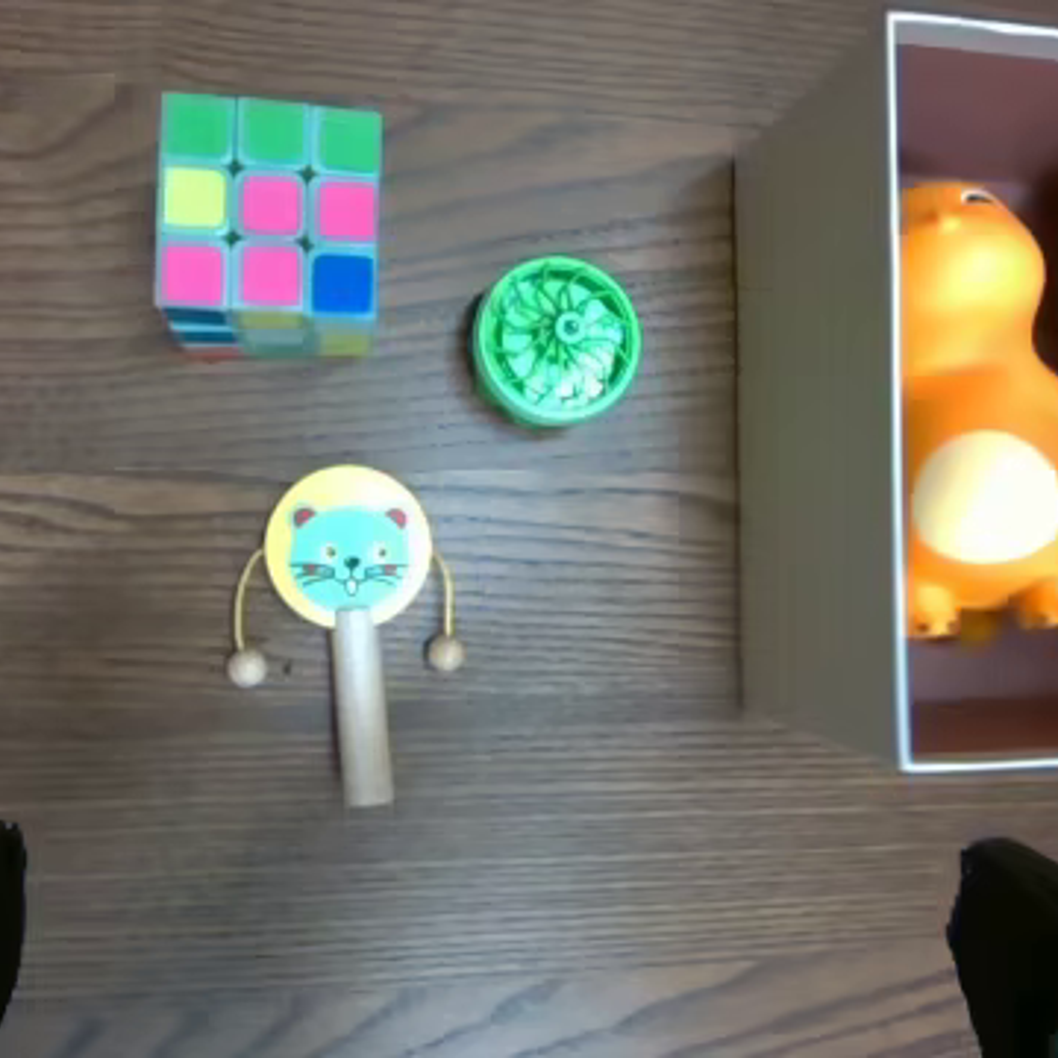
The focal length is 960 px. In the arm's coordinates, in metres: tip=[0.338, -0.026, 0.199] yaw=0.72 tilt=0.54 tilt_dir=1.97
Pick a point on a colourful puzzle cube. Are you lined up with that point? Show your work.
Colourful puzzle cube: at (265, 292)
Where the gripper would land: (369, 673)
Offset right in the image ≈ -0.031 m
Offset up in the image ≈ 0.102 m
Image right, in the arm's axes = (cos(yaw), sin(yaw)) = (cos(0.72), sin(0.72)) = (0.752, 0.659)
Image up, in the arm's axes = (-sin(yaw), cos(yaw)) = (-0.659, 0.752)
Move = offset right * image right + offset up * image up = -0.031 * (0.752, 0.659) + 0.102 * (-0.659, 0.752) = (-0.091, 0.056) m
New position = tip + move = (0.338, -0.026) + (-0.091, 0.056) = (0.247, 0.030) m
Length of the move = sqrt((-0.091)^2 + 0.056^2) = 0.107 m
Lined up (within 0.02 m)? 0.107 >= 0.02, so no
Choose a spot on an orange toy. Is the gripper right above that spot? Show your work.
Orange toy: at (1003, 442)
Where the gripper would land: (369, 673)
Offset right in the image ≈ 0.173 m
Offset up in the image ≈ 0.069 m
Image right, in the arm's axes = (cos(yaw), sin(yaw)) = (cos(0.72), sin(0.72)) = (0.752, 0.659)
Image up, in the arm's axes = (-sin(yaw), cos(yaw)) = (-0.659, 0.752)
Move = offset right * image right + offset up * image up = 0.173 * (0.752, 0.659) + 0.069 * (-0.659, 0.752) = (0.085, 0.166) m
New position = tip + move = (0.338, -0.026) + (0.085, 0.166) = (0.423, 0.140) m
Length of the move = sqrt(0.085^2 + 0.166^2) = 0.186 m
Lined up (within 0.02 m)? 0.186 >= 0.02, so no
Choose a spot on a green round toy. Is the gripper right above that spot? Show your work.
Green round toy: at (559, 324)
Where the gripper would land: (369, 673)
Offset right in the image ≈ 0.055 m
Offset up in the image ≈ 0.108 m
Image right, in the arm's axes = (cos(yaw), sin(yaw)) = (cos(0.72), sin(0.72)) = (0.752, 0.659)
Image up, in the arm's axes = (-sin(yaw), cos(yaw)) = (-0.659, 0.752)
Move = offset right * image right + offset up * image up = 0.055 * (0.752, 0.659) + 0.108 * (-0.659, 0.752) = (-0.030, 0.117) m
New position = tip + move = (0.338, -0.026) + (-0.030, 0.117) = (0.308, 0.091) m
Length of the move = sqrt((-0.030)^2 + 0.117^2) = 0.121 m
Lined up (within 0.02 m)? 0.121 >= 0.02, so no
